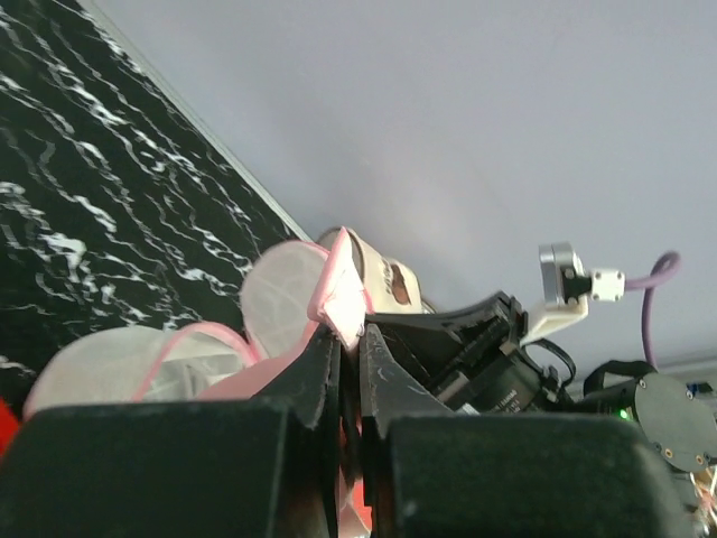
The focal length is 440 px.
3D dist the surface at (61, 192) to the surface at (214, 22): 30 cm
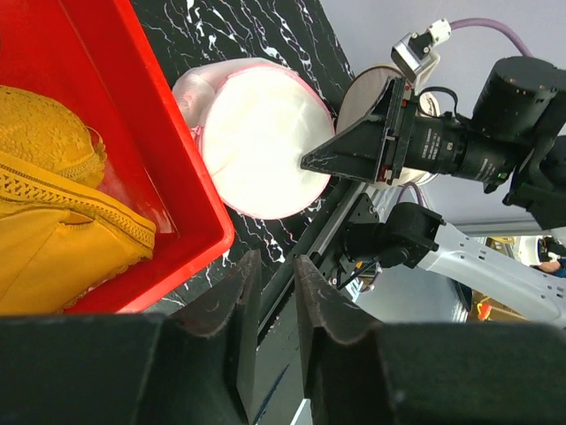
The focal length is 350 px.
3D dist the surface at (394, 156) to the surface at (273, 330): 28 cm
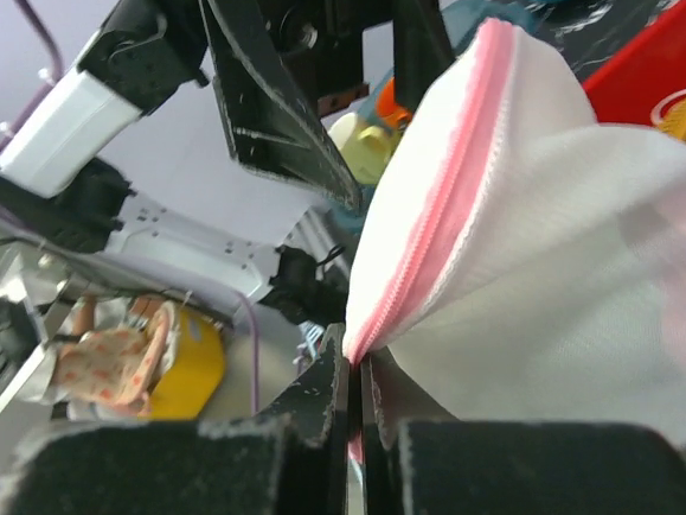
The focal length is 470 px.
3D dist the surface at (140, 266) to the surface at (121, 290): 6 cm
